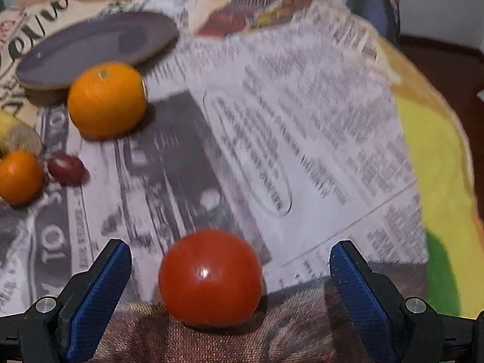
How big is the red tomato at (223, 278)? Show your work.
Physical size: about 4.6 cm
Edges: (157, 278), (263, 278)
Size in pixels = 263 - 157 = 106 px
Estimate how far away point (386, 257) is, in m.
0.145
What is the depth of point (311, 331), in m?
0.130
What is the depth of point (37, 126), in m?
0.225
